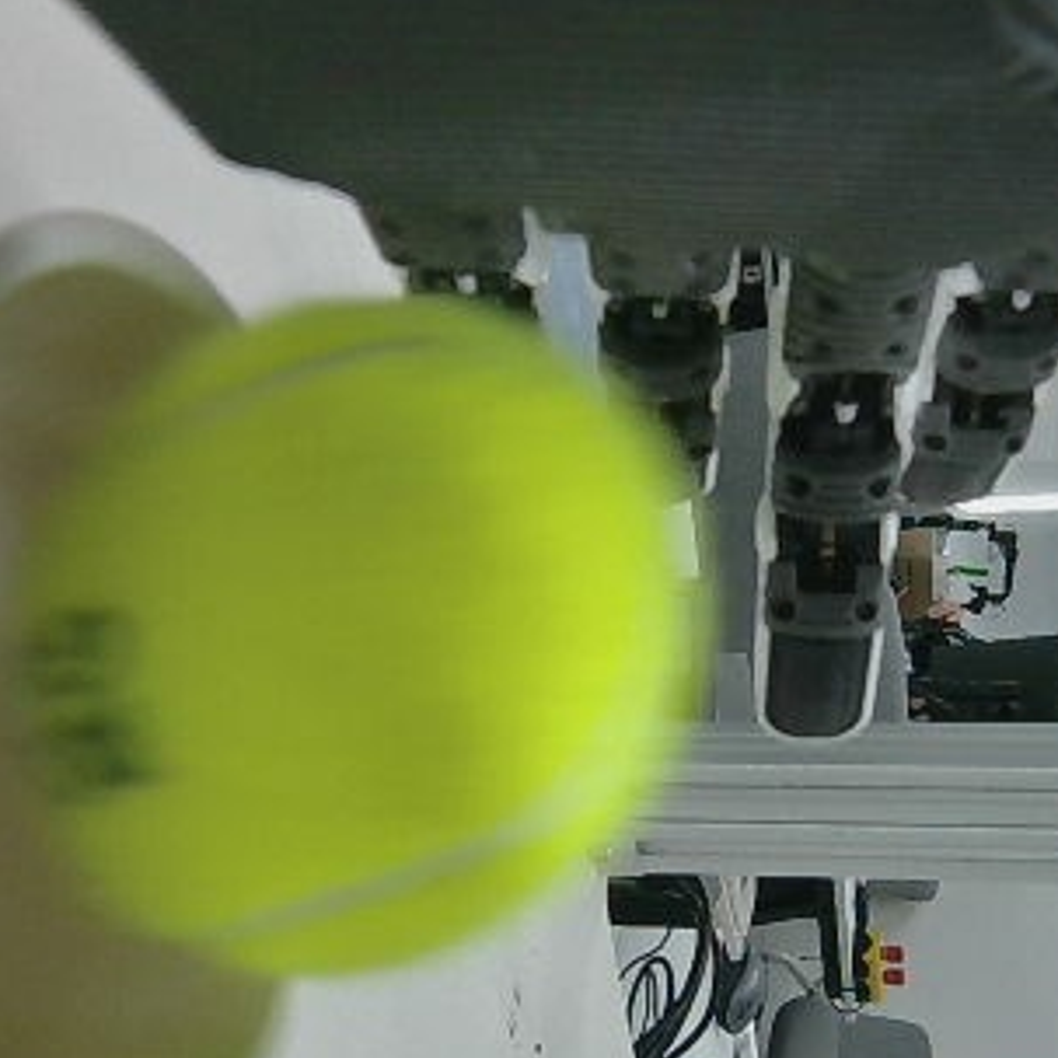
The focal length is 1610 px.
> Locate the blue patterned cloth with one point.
Not in the image.
> Where in the image do you see the ball, and how far from the camera (in centimetres)?
<354, 637>, 13.4 centimeters
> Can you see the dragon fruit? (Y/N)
N.
